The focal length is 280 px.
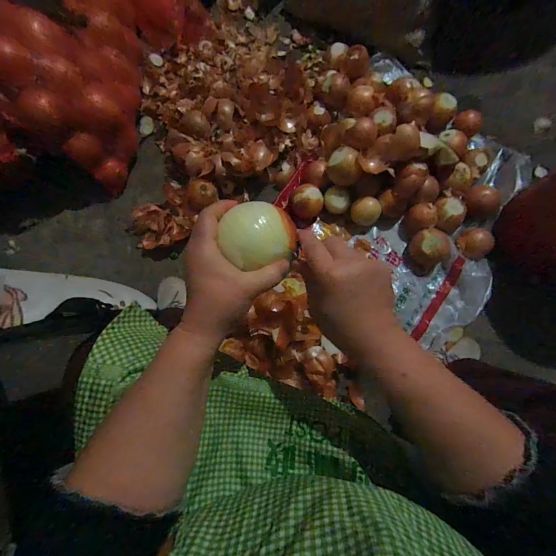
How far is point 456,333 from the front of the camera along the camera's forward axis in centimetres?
75.6

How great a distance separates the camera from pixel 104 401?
28.8 cm

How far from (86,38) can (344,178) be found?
79.0cm

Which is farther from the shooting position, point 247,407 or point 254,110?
point 254,110

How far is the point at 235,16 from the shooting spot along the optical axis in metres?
1.050

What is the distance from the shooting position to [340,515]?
0.187 meters

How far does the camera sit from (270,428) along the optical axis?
0.353 meters

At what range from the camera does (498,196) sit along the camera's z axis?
803 millimetres

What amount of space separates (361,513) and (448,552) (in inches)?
2.95

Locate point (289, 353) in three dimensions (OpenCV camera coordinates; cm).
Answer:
(2.9, 19.4, 72.7)

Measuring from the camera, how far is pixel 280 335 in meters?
0.678

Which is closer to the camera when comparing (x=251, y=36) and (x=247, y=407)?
(x=247, y=407)

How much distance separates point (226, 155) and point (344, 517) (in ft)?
2.816

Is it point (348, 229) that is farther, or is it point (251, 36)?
point (251, 36)

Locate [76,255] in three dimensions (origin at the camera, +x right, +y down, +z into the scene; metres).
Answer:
(-0.643, -0.071, 0.896)

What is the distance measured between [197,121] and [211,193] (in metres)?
0.250

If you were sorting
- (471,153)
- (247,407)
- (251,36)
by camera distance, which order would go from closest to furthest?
(247,407) → (471,153) → (251,36)

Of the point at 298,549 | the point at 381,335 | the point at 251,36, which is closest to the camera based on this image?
the point at 298,549

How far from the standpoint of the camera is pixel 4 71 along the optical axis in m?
0.627

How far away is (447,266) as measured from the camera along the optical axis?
0.828m

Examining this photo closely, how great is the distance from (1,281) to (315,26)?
129.2 cm

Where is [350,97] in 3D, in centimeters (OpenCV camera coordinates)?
(21.4, -53.6, 83.1)

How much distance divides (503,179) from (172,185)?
39.47 inches
